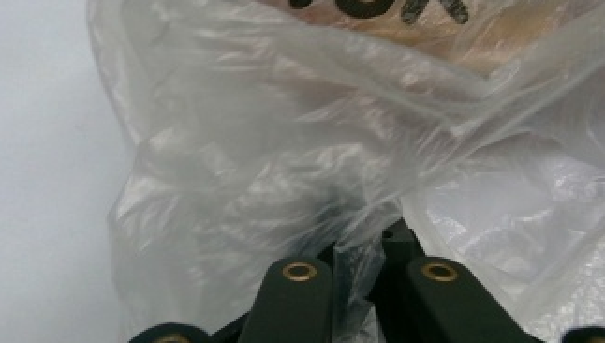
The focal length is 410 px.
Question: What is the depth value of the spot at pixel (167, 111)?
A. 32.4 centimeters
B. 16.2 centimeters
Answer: B.

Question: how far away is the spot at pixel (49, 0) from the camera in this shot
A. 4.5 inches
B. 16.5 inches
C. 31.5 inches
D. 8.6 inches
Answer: D.

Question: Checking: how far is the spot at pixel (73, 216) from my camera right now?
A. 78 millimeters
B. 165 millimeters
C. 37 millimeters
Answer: B.

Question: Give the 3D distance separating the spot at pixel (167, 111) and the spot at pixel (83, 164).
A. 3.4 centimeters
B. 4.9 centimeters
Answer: B.

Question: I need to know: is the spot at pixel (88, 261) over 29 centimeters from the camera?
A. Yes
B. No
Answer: B.

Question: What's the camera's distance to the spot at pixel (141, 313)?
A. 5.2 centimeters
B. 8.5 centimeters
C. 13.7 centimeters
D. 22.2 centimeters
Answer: C.

